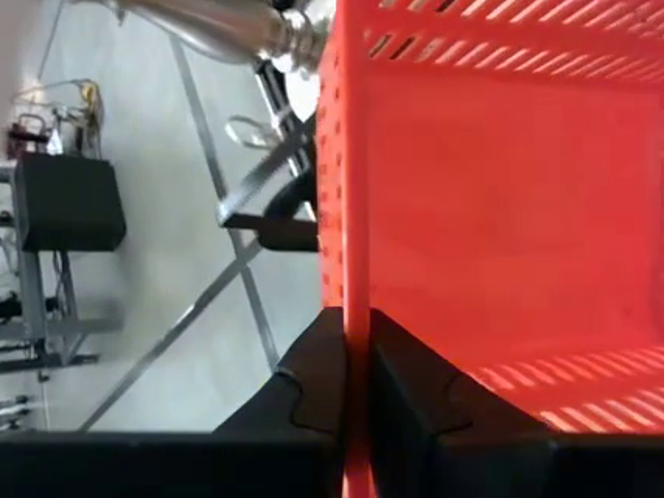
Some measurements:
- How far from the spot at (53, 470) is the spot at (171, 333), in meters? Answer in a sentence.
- As the crow flies, the spot at (171, 333) to the spot at (53, 470) is 2.88 metres.
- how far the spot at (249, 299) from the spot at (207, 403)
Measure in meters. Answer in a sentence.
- The spot at (207, 403) lies at a distance from the spot at (249, 299) of about 0.64 metres.
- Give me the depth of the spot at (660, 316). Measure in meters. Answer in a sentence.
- The distance between the camera and the spot at (660, 316) comes out to 0.24 metres.
